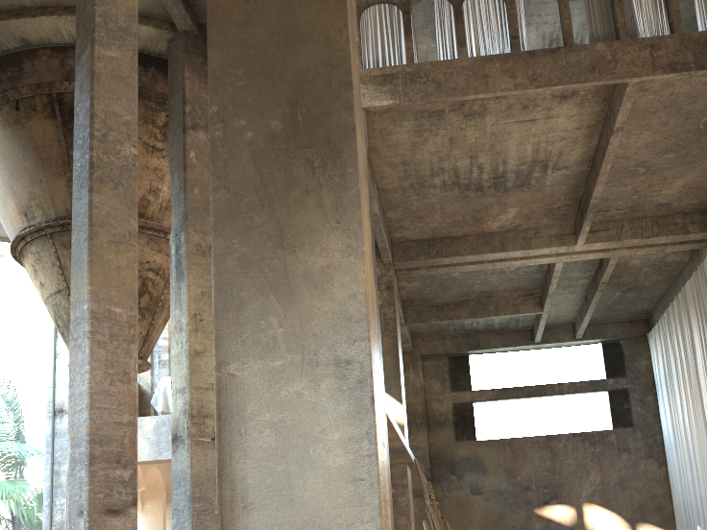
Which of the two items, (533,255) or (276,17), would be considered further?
(533,255)

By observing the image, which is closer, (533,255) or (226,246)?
(226,246)

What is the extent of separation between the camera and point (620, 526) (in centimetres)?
2688

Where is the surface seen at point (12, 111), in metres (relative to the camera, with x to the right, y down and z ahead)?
(-3.24, -1.43, 8.50)

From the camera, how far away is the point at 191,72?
8048 millimetres

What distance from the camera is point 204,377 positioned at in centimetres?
707

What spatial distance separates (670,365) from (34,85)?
21.9 meters

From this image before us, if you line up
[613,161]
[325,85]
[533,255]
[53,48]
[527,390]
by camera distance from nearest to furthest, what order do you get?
[325,85], [53,48], [613,161], [533,255], [527,390]

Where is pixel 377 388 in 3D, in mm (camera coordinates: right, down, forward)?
(173, 876, 5949)

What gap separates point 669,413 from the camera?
85.5ft

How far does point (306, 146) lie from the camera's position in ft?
20.8

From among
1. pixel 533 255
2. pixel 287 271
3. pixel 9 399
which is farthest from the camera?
pixel 9 399

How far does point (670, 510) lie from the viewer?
1057 inches

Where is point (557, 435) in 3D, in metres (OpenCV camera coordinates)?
(7.01, 5.82, 28.22)

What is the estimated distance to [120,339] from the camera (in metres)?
5.33

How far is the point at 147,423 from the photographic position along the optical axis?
13318 mm

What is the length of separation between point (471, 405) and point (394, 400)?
386 inches

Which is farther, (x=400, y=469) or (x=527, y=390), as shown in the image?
(x=527, y=390)

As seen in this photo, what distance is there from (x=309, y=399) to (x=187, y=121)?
3.29m

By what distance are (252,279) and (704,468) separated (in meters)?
20.2

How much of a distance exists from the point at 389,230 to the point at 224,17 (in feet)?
45.7

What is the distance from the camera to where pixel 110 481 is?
4982 mm

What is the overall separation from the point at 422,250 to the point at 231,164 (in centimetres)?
1497
